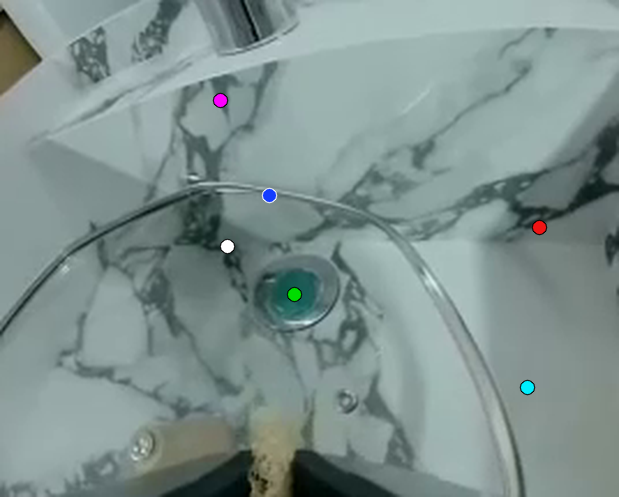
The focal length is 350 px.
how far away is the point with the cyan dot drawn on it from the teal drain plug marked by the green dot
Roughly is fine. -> They're about 142 mm apart.
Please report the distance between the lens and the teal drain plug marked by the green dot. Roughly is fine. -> It's about 222 mm away.
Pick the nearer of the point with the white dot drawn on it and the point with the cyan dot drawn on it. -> The point with the cyan dot drawn on it is nearer.
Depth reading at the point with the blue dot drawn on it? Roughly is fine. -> The camera is 219 mm from the point with the blue dot drawn on it.
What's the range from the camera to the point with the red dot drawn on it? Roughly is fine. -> I'd estimate 190 mm.
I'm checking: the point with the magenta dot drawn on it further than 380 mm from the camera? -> no
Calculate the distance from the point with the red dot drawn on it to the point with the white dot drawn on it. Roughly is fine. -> Approximately 216 mm.
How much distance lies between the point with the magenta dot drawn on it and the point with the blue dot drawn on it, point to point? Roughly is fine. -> Estimated: 68 mm.
